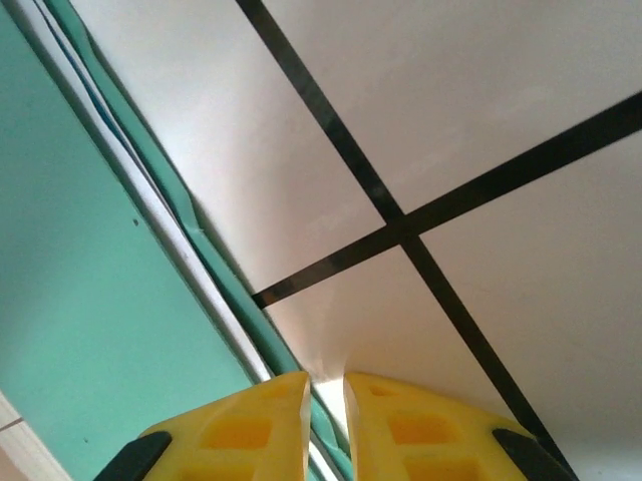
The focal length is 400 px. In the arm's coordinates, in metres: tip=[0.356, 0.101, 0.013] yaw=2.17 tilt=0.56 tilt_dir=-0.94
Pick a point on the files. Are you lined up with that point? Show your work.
Files: at (150, 200)
Going straight down, the gripper lands at: (333, 385)
Error right in the image ≈ -0.047 m
Error up in the image ≈ 0.041 m
Image right, in the arm's axes = (cos(yaw), sin(yaw)) = (cos(2.17), sin(2.17)) = (-0.564, 0.826)
Image up, in the arm's axes = (-sin(yaw), cos(yaw)) = (-0.826, -0.564)
Move = error right × image right + error up × image up = -0.047 × (-0.564, 0.826) + 0.041 × (-0.826, -0.564) = (-0.007, -0.062) m
Goal = tip + move = (0.356, 0.101) + (-0.007, -0.062) = (0.349, 0.039) m
Distance to move = √((-0.007)² + (-0.062)²) = 0.062 m
Lined up (within 0.02 m)? 0.062 ≥ 0.02, so no
